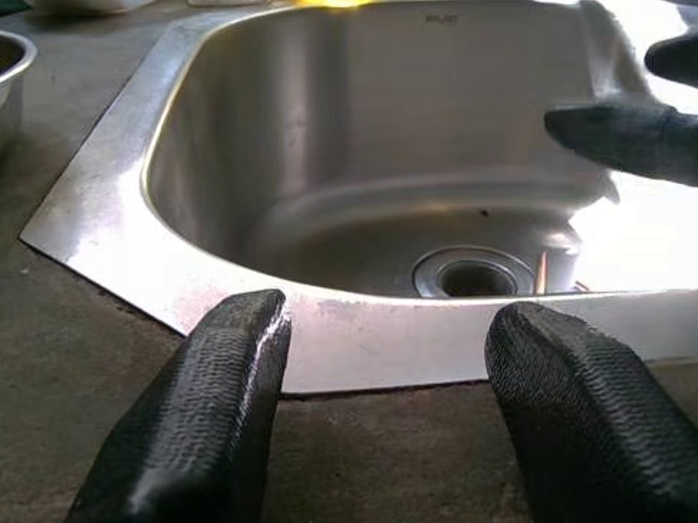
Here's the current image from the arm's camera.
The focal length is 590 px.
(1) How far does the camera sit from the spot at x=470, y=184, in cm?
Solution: Approximately 58.3 cm.
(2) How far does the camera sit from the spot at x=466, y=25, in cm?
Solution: Approximately 51.8 cm.
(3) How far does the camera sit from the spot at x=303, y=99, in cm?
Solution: Approximately 50.0 cm.
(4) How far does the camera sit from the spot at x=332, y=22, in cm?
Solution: Approximately 49.4 cm.
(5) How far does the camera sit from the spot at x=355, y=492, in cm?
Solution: Approximately 8.9 cm.
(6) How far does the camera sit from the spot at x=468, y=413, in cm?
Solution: Approximately 10.1 cm.
